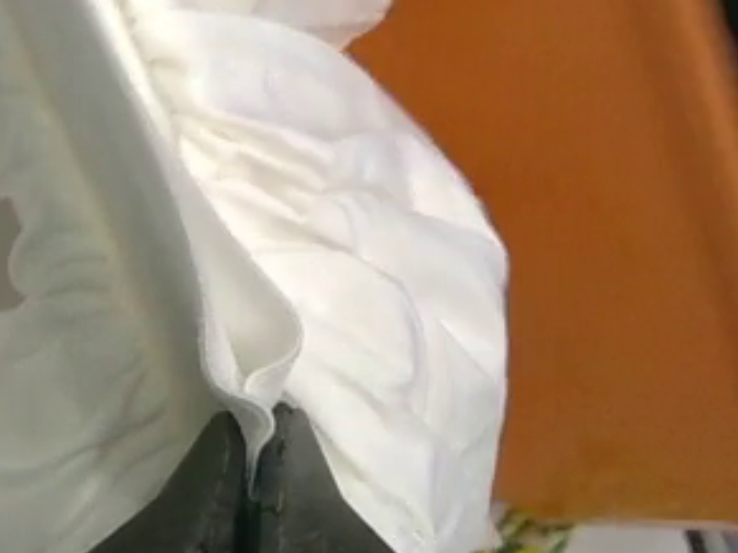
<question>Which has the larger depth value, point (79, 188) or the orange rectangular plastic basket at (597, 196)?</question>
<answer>orange rectangular plastic basket at (597, 196)</answer>
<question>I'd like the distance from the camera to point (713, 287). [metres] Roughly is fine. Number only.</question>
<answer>0.31</answer>
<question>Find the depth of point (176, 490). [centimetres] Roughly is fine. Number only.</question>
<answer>11</answer>
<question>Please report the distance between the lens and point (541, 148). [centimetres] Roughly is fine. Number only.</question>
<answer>34</answer>
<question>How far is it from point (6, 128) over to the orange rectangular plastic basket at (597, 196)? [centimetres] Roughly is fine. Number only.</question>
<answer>22</answer>
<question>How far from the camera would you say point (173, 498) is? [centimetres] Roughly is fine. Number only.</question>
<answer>10</answer>
